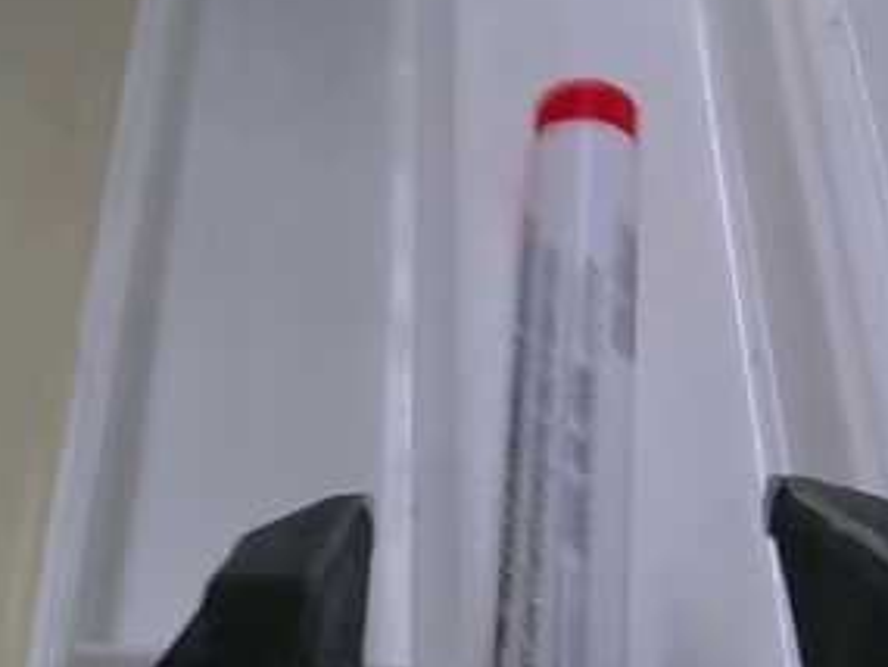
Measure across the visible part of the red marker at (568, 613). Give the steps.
Real size ~ 1.4 cm
Endpoints: (496, 612), (627, 615)
Apparent size = sqrt((627 - 496)**2 + (615 - 612)**2) = 131 px
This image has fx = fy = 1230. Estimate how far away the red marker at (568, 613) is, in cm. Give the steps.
Distance from the camera = focal length * real size / apparent size = 1230 * 1.4 / 131 = 13.1 cm
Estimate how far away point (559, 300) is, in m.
0.152
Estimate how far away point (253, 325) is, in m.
0.151
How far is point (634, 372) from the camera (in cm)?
15.2
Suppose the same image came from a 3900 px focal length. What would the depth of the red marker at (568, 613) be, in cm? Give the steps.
Distance from the camera = focal length * real size / apparent size = 3900 * 1.4 / 131 = 41.7 cm
